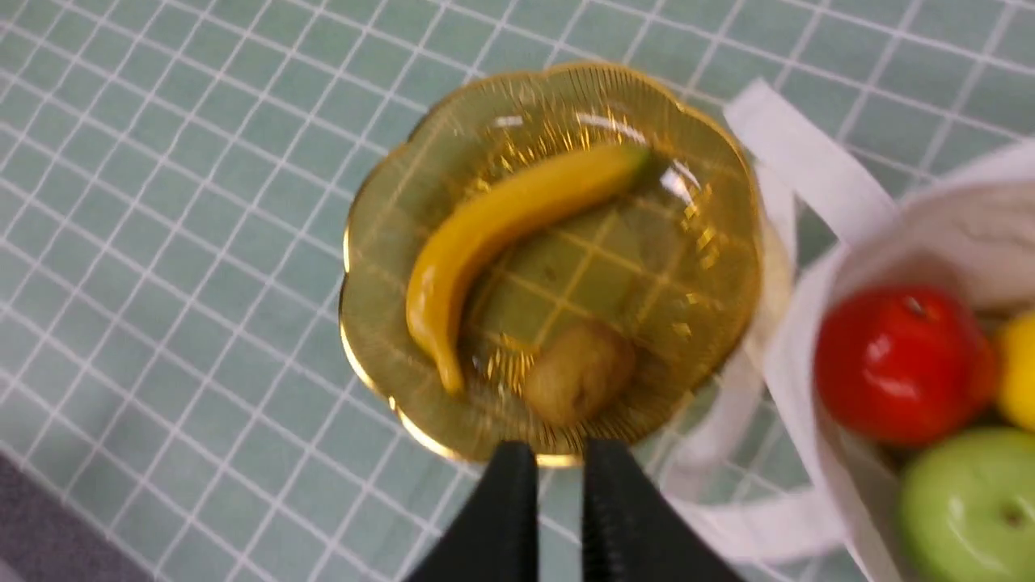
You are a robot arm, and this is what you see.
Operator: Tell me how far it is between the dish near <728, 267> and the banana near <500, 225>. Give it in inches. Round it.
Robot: Approximately 5 inches.
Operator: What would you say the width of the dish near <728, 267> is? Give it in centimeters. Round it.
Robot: Approximately 23 centimeters.
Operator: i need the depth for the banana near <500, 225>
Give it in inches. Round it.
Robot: Approximately 16 inches.
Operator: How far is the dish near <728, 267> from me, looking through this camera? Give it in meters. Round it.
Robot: Approximately 0.39 meters.
